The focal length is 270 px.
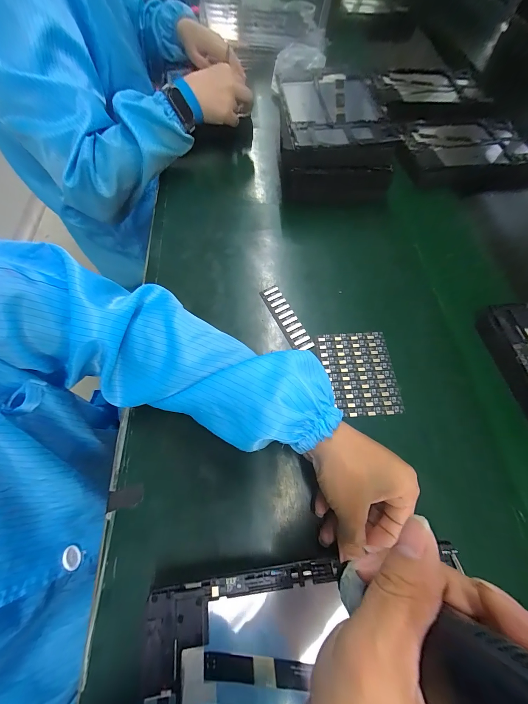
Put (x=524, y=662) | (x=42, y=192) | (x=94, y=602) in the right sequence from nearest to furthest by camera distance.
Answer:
(x=524, y=662), (x=94, y=602), (x=42, y=192)

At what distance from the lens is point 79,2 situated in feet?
1.048

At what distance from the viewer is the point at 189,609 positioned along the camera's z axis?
0.196 m

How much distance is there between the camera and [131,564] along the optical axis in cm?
22.8

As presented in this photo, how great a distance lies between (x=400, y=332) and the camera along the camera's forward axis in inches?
13.21

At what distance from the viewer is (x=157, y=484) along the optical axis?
0.837 feet

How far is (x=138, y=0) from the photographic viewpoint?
52.1 cm

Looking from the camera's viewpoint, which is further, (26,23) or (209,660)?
(26,23)

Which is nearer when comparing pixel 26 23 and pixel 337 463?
pixel 337 463

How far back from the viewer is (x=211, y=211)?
1.361 ft

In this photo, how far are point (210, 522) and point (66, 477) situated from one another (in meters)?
0.133

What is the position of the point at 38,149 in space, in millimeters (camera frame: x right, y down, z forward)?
(-305, -274, 360)

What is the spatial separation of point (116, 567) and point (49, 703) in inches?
3.43

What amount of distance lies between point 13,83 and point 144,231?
0.266m

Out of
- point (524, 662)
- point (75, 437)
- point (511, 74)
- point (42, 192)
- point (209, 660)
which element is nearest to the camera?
point (524, 662)

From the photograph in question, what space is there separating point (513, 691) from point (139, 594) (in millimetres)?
248

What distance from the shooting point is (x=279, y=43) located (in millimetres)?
588

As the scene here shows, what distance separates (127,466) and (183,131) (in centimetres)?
45.9

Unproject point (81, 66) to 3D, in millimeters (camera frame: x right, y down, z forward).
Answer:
(-234, -367, 342)

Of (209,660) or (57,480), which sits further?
(57,480)

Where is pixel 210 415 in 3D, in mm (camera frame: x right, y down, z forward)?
(-43, 51, 213)

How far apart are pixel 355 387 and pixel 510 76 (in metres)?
1.300

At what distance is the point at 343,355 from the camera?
313 mm
